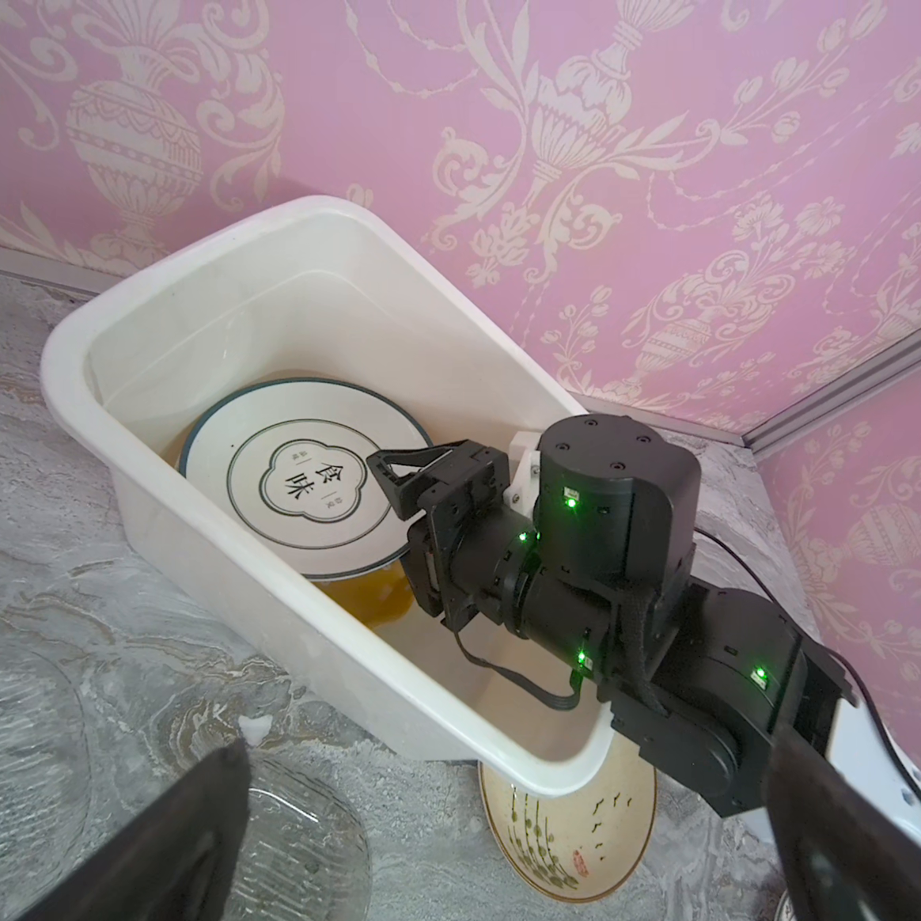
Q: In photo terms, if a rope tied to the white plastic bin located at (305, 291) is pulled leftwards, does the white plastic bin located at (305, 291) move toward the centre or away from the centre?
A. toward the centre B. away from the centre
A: B
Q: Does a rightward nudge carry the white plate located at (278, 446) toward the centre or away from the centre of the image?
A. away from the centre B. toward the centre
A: B
